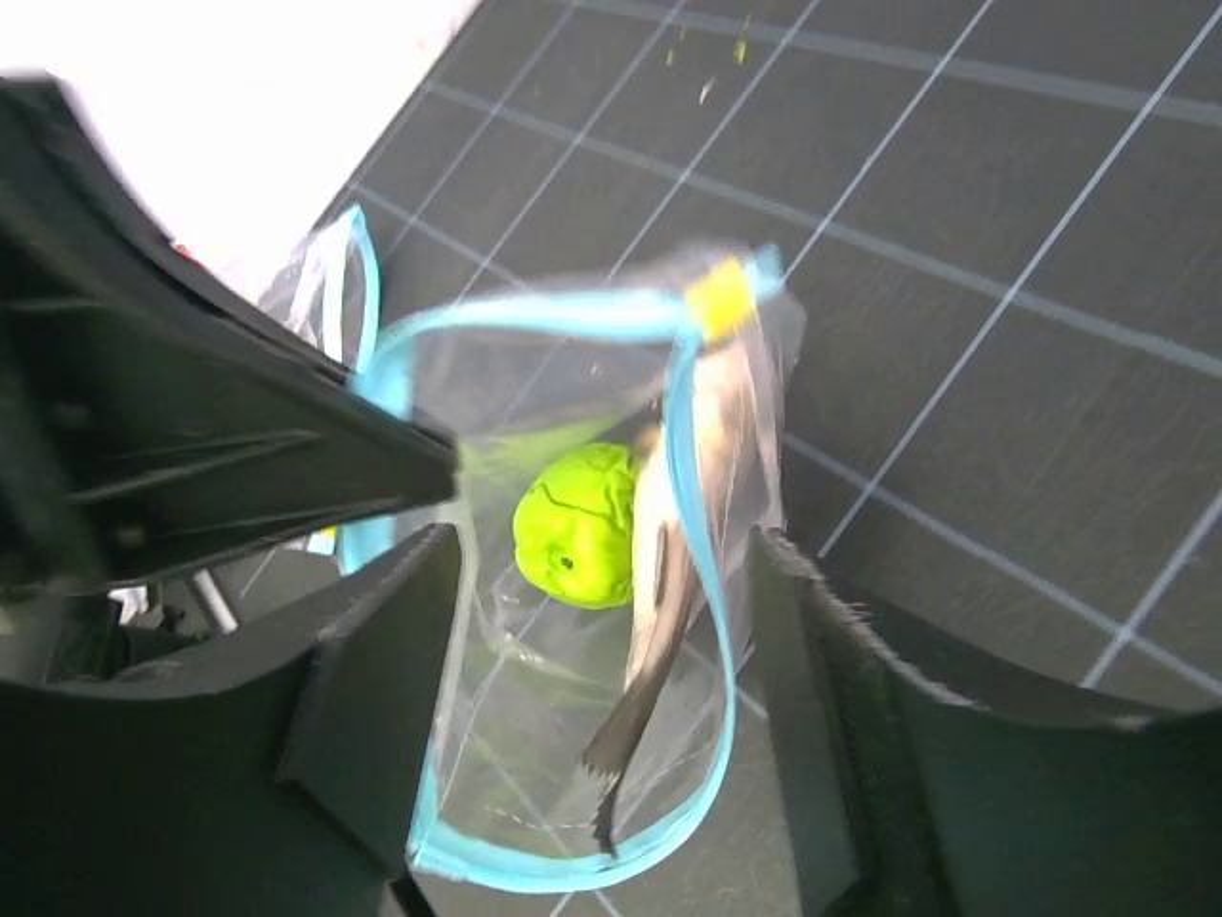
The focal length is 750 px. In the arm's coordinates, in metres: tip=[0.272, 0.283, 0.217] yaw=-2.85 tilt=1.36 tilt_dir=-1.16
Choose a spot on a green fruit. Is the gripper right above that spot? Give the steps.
Green fruit: pixel (575, 514)
Spot straight below the gripper: (837, 693)
Offset right in the picture ≈ -0.068 m
Offset up in the picture ≈ 0.056 m
Picture right, in the arm's axes = (cos(yaw), sin(yaw)) = (cos(-2.85), sin(-2.85)) = (-0.958, -0.287)
Picture up, in the arm's axes = (-sin(yaw), cos(yaw)) = (0.287, -0.958)
Move = offset right × picture right + offset up × picture up = -0.068 × (-0.958, -0.287) + 0.056 × (0.287, -0.958) = (0.081, -0.034) m
New position = tip + move = (0.272, 0.283) + (0.081, -0.034) = (0.353, 0.249) m
Length of the move = √(0.081² + (-0.034)²) = 0.088 m
Lined up (within 0.02 m)? 0.088 ≥ 0.02, so no
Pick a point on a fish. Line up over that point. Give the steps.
Fish: pixel (669, 593)
Spot straight below the gripper: (837, 693)
Offset right in the picture ≈ -0.020 m
Offset up in the picture ≈ 0.013 m
Picture right, in the arm's axes = (cos(yaw), sin(yaw)) = (cos(-2.85), sin(-2.85)) = (-0.958, -0.287)
Picture up, in the arm's axes = (-sin(yaw), cos(yaw)) = (0.287, -0.958)
Move = offset right × picture right + offset up × picture up = -0.020 × (-0.958, -0.287) + 0.013 × (0.287, -0.958) = (0.023, -0.007) m
New position = tip + move = (0.272, 0.283) + (0.023, -0.007) = (0.295, 0.276) m
Length of the move = √(0.023² + (-0.007)²) = 0.024 m
Lined up before moving (within 0.02 m)? 0.024 ≥ 0.02, so no
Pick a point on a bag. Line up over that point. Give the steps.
Bag: pixel (489, 816)
Spot straight below the gripper: (837, 693)
Offset right in the picture ≈ -0.171 m
Offset up in the picture ≈ -0.047 m
Picture right, in the arm's axes = (cos(yaw), sin(yaw)) = (cos(-2.85), sin(-2.85)) = (-0.958, -0.287)
Picture up, in the arm's axes = (-sin(yaw), cos(yaw)) = (0.287, -0.958)
Move = offset right × picture right + offset up × picture up = -0.171 × (-0.958, -0.287) + (-0.047) × (0.287, -0.958) = (0.150, 0.094) m
New position = tip + move = (0.272, 0.283) + (0.150, 0.094) = (0.422, 0.377) m
Length of the move = √(0.150² + 0.094²) = 0.177 m
Lined up before moving (within 0.02 m)? 0.177 ≥ 0.02, so no
